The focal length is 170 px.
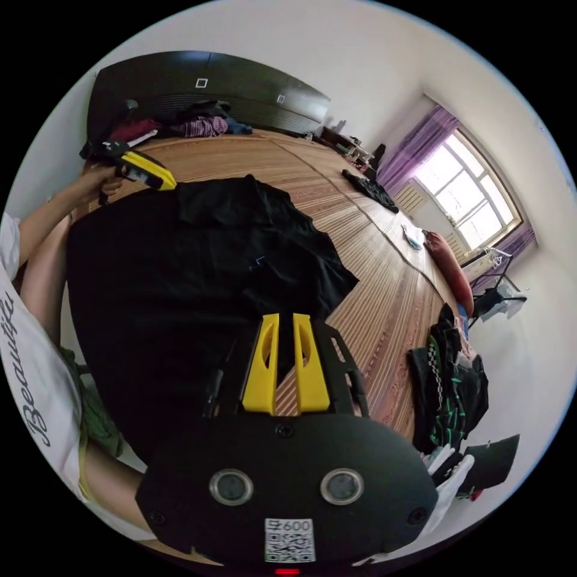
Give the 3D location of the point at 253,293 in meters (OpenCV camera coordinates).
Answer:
(-0.070, -0.006, 0.328)

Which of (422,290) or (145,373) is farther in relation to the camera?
(422,290)

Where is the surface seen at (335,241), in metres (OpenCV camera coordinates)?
(0.153, -0.180, 0.538)

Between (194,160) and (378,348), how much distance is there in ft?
2.89

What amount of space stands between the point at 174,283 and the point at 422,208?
455.6 cm

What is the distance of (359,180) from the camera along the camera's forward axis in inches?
37.26

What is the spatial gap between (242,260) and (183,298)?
0.479 ft

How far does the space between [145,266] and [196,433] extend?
0.34m

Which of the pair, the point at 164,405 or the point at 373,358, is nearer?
the point at 164,405

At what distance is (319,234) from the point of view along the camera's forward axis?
50.2 centimetres

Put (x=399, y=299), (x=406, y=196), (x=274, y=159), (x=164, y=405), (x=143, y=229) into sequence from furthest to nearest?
(x=406, y=196)
(x=274, y=159)
(x=399, y=299)
(x=143, y=229)
(x=164, y=405)

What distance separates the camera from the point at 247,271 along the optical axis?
344 millimetres

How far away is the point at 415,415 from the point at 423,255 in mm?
964

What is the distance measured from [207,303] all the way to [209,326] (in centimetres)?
4.0

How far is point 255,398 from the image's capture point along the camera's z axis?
60 millimetres

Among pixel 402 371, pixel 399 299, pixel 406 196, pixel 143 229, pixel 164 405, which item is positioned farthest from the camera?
pixel 406 196

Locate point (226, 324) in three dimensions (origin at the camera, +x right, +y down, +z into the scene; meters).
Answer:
(-0.109, 0.050, 0.282)

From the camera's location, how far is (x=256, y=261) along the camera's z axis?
1.197 feet

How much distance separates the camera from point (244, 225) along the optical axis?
395 millimetres

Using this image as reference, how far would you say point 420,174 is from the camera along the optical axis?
8.119ft

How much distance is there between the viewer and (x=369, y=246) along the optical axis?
625 mm

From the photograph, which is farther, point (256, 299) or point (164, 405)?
point (256, 299)

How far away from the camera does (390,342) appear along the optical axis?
1.378ft
